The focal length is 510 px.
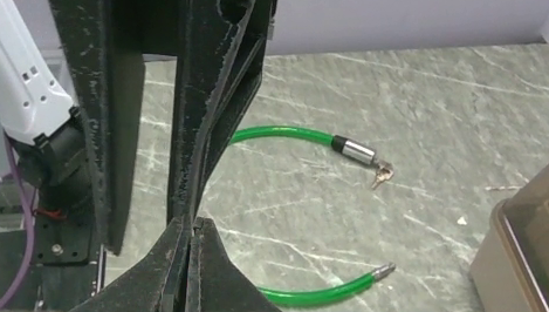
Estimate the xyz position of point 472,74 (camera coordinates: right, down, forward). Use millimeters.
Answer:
(302, -125, 831)

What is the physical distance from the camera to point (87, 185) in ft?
1.93

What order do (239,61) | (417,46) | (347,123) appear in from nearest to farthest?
1. (239,61)
2. (347,123)
3. (417,46)

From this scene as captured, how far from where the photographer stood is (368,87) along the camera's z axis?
79.3cm

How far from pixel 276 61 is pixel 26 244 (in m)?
0.47

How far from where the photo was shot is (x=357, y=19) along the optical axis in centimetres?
84.1

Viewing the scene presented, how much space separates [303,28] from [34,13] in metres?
0.42

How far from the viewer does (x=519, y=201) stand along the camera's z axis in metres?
0.52

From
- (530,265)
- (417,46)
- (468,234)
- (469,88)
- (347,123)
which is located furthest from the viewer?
(417,46)

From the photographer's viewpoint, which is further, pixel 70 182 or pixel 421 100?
pixel 421 100

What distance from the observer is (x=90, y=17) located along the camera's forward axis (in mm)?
130

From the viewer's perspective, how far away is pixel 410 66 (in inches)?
32.77

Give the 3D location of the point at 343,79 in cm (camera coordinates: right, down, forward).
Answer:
(10.3, -11.7, 80.2)

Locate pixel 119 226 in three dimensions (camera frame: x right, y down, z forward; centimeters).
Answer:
(-4.9, 2.2, 15.6)

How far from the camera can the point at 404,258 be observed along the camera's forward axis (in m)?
0.61

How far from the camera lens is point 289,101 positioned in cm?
76.1

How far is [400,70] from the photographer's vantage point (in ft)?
2.70

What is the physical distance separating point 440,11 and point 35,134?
2.174 feet

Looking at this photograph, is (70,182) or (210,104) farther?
(70,182)

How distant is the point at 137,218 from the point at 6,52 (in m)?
0.26

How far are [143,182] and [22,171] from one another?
163 millimetres

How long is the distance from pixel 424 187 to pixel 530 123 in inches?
8.23

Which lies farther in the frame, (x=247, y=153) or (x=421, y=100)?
(x=421, y=100)
